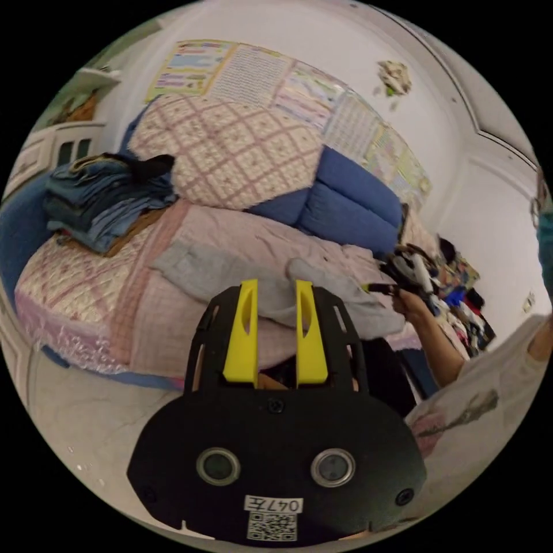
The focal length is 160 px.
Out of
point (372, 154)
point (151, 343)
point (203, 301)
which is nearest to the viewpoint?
point (151, 343)

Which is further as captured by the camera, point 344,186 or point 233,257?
point 344,186

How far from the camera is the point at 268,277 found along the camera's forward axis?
2.030 feet

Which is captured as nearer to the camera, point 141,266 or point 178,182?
point 141,266

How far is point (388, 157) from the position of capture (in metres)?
1.479

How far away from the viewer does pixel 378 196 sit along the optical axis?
1.362 metres

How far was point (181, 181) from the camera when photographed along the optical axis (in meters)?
0.779

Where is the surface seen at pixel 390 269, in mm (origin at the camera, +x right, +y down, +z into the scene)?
(1107, -129, 1394)

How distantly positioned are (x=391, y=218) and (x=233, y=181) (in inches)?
67.65

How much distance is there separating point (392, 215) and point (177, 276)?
210.3 cm

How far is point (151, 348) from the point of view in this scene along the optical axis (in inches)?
11.70

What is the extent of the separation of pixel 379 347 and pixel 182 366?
67.3 centimetres

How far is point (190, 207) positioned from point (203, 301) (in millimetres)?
733

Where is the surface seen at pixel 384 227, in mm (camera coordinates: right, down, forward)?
(1155, -600, 1513)

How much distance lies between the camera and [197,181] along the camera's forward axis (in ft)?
2.678

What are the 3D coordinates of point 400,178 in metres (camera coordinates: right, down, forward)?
(1.773, -1.531, 1.694)

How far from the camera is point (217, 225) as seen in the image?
797mm

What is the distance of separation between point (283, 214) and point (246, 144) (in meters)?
0.563

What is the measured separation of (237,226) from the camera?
869 millimetres

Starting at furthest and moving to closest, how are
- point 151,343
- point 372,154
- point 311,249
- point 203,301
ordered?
1. point 372,154
2. point 311,249
3. point 203,301
4. point 151,343

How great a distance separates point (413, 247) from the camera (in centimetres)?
112.7

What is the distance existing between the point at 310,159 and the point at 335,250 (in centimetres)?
73.4

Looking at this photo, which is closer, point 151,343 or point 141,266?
point 151,343
